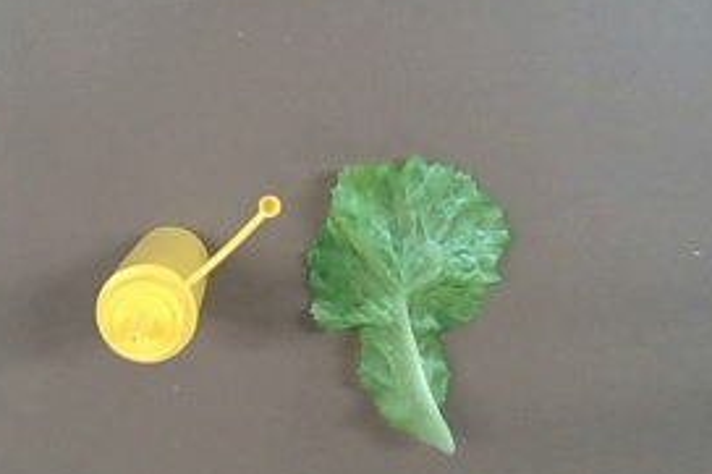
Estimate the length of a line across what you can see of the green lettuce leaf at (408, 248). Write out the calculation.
Real span ≈ 13.9 cm
Opposite edges: (370, 391), (431, 163)
Span in pixels = √((431 − 370)² + (391 − 163)²) = 236 px
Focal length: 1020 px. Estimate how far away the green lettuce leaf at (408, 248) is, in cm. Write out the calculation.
Distance from the camera = focal length × real span / span in pixels = 1020 × 13.9 / 236 = 60.1 cm
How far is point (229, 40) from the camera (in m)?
0.598
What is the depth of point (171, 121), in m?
0.605
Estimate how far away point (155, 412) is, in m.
0.628
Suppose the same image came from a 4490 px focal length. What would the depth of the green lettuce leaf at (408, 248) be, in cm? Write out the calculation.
Distance from the camera = focal length × real span / span in pixels = 4490 × 13.9 / 236 = 264.5 cm
